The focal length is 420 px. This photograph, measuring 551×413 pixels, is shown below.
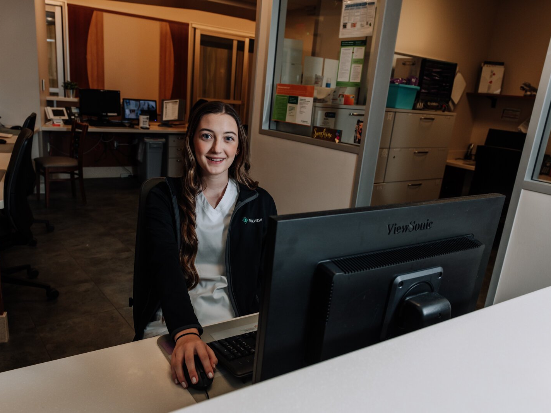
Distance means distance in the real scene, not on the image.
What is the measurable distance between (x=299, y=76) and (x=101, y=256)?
216 cm

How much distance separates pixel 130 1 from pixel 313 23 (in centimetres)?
566

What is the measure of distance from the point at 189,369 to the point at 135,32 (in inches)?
320

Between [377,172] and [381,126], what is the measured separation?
1.30m

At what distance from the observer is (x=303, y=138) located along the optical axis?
293 centimetres

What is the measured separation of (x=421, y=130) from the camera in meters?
3.87

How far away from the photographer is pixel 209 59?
8412 mm

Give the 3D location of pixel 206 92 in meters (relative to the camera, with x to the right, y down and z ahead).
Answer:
(-1.38, -2.30, 8.56)

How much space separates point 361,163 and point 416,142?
1.68m

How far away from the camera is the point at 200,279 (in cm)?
137

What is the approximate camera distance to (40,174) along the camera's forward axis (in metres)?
4.97

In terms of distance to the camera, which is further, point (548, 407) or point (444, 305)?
point (444, 305)

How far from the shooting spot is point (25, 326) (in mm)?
2496

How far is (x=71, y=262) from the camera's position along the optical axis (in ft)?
11.0

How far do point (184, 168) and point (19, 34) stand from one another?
4747mm

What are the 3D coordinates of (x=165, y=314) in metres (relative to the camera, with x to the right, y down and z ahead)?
(-0.28, 0.28, 1.10)

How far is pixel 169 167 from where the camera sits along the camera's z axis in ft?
19.5

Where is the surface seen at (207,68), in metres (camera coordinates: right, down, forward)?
(-1.33, -2.74, 8.41)

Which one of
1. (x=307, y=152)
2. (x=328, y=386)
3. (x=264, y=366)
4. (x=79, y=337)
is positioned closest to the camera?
(x=328, y=386)

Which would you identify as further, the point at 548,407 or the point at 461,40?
the point at 461,40

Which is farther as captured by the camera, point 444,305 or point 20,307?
point 20,307

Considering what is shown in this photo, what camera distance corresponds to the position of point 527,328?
0.77 m

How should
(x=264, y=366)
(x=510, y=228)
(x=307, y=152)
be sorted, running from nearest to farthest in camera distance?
(x=264, y=366)
(x=510, y=228)
(x=307, y=152)
